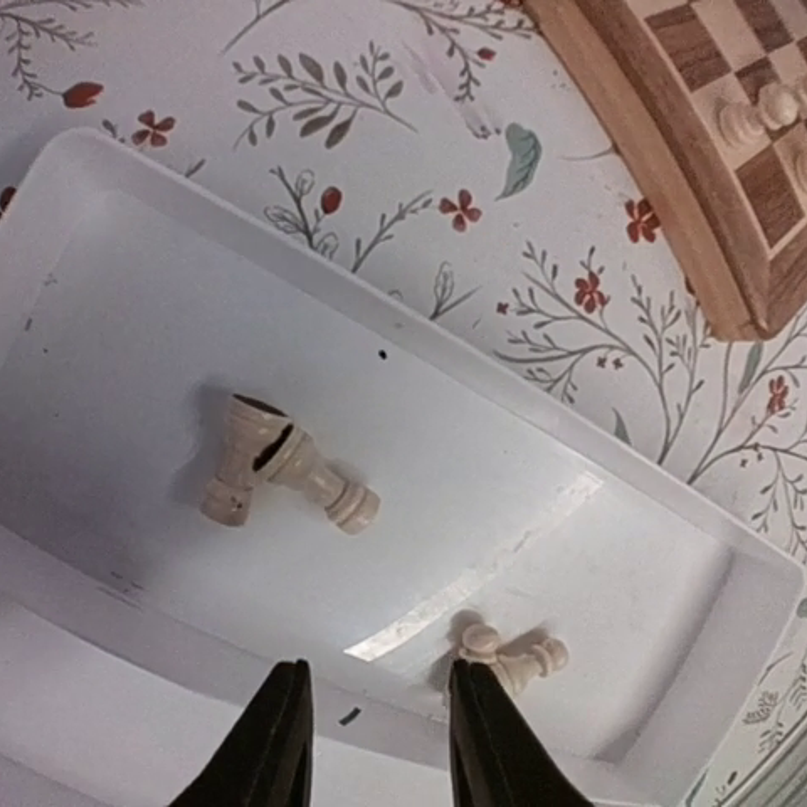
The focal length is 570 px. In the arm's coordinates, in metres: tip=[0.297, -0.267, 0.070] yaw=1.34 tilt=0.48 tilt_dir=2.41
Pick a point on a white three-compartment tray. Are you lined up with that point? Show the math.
White three-compartment tray: pixel (69, 525)
Where the gripper would land: (328, 572)
Error right in the picture ≈ -0.072 m
Error up in the picture ≈ 0.015 m
Picture right, in the arm's axes = (cos(yaw), sin(yaw)) = (cos(1.34), sin(1.34)) = (0.229, 0.973)
Picture up, in the arm's axes = (-sin(yaw), cos(yaw)) = (-0.973, 0.229)
Move = error right · picture right + error up · picture up = -0.072 · (0.229, 0.973) + 0.015 · (-0.973, 0.229) = (-0.031, -0.067) m
Goal = tip + move = (0.297, -0.267) + (-0.031, -0.067) = (0.266, -0.334) m
Length of the move = √((-0.031)² + (-0.067)²) = 0.074 m
Lined up (within 0.02 m)? 0.074 ≥ 0.02, so no
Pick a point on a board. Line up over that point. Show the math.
Board: pixel (659, 66)
Where the gripper would land: (328, 572)
Error right in the picture ≈ 0.102 m
Error up in the picture ≈ 0.155 m
Picture right, in the arm's axes = (cos(yaw), sin(yaw)) = (cos(1.34), sin(1.34)) = (0.229, 0.973)
Picture up, in the arm's axes = (-sin(yaw), cos(yaw)) = (-0.973, 0.229)
Move = error right · picture right + error up · picture up = 0.102 · (0.229, 0.973) + 0.155 · (-0.973, 0.229) = (-0.127, 0.135) m
Goal = tip + move = (0.297, -0.267) + (-0.127, 0.135) = (0.170, -0.132) m
Length of the move = √((-0.127)² + 0.135²) = 0.185 m
Lined up before moving (within 0.02 m)? 0.185 ≥ 0.02, so no
